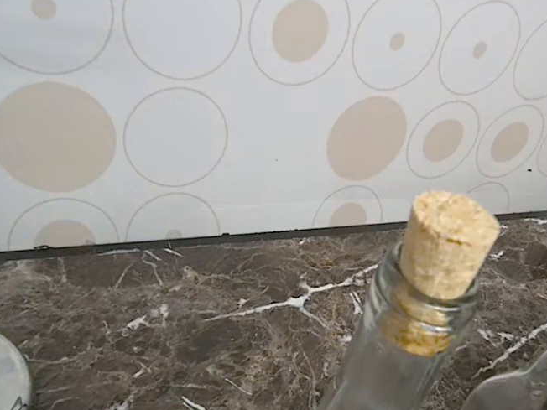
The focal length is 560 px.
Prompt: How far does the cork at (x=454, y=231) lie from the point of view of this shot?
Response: 13.4 cm

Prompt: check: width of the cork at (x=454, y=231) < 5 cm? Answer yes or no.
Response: yes

